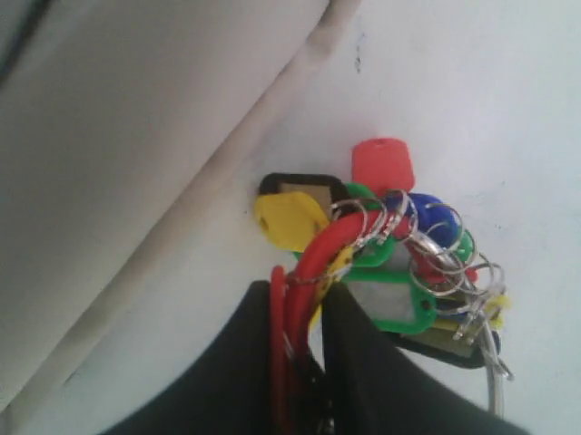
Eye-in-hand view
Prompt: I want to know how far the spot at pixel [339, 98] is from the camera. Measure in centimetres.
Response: Somewhere near 19.4 centimeters.

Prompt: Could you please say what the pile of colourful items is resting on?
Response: On a pale, flat surface.

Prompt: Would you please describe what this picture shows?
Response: A dark gripper reaches towards a small pile of red, yellow, green, blue and black items tangled with thin silvery loops on a pale surface, with a large light-coloured object on the left.

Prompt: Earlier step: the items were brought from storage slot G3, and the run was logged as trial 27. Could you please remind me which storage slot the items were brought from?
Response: Slot G3.

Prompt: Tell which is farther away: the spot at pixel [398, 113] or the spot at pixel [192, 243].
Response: It's the spot at pixel [398, 113].

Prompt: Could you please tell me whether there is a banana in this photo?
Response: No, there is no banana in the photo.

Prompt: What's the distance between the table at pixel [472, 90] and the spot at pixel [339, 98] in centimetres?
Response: I'd say 6.8 centimeters.

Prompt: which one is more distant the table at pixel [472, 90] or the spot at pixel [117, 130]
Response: The table at pixel [472, 90] is more distant.

